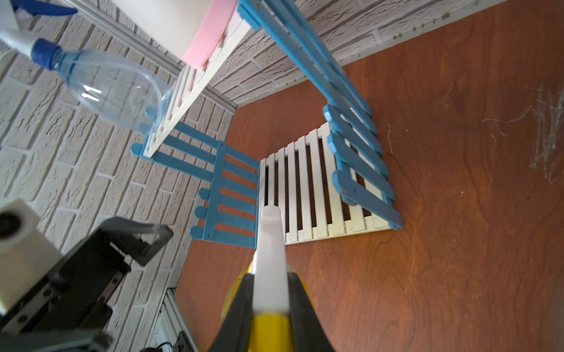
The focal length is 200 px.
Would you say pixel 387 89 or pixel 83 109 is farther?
pixel 83 109

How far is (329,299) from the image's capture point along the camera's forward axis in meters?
0.316

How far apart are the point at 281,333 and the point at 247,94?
30.42 inches

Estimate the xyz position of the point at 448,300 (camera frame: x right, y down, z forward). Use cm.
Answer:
(19.8, 13.4, 22.2)

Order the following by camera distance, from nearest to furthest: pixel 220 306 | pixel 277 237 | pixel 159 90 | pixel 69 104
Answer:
pixel 277 237, pixel 159 90, pixel 220 306, pixel 69 104

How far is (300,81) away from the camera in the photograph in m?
0.571

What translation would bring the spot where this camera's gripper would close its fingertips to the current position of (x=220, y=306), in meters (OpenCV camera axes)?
(-0.133, 0.270, 0.415)

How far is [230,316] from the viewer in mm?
67

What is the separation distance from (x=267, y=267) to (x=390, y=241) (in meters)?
0.263

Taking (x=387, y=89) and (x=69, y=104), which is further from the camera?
(x=69, y=104)

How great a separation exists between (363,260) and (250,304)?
0.281m

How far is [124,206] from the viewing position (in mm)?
657

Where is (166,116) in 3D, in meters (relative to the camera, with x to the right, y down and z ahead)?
(-0.146, -0.073, 0.276)

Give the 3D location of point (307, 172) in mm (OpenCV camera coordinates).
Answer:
(74, 0, 413)

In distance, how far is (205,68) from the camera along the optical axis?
8.18 inches

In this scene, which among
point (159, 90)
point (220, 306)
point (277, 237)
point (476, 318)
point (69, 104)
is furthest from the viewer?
point (69, 104)

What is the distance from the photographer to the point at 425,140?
28.6 cm

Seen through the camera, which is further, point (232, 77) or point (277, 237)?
point (232, 77)

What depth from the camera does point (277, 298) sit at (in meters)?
0.071

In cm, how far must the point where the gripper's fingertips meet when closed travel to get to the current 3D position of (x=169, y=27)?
21.1

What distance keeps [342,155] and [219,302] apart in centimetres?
50.4

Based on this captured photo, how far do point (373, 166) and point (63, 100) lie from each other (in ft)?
2.647

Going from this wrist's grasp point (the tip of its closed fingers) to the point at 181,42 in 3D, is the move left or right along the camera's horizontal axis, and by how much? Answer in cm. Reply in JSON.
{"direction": "left", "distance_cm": 8.6}

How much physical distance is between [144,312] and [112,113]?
0.730m

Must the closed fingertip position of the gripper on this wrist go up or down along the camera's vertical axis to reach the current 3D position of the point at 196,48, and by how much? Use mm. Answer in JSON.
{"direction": "up", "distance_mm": 163}

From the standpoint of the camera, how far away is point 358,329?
275mm

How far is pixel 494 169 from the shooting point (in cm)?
22.6
